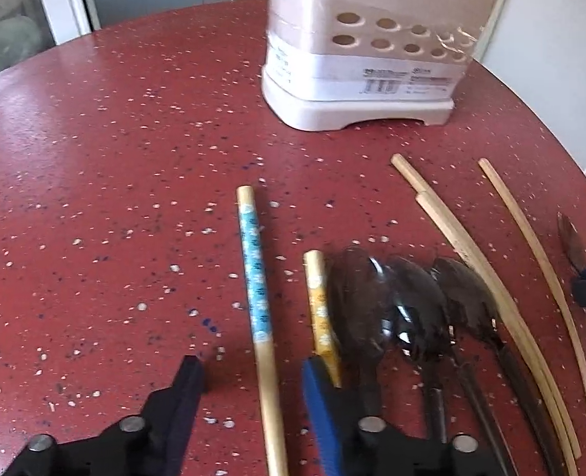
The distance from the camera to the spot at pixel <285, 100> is 196 millimetres.
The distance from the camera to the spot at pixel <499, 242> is 177 millimetres.
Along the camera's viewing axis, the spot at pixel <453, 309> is 143 millimetres out.
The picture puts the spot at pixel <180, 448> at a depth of 68 millimetres.
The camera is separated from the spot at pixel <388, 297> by 137 millimetres.
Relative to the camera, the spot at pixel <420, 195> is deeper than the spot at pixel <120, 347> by 61 millimetres.
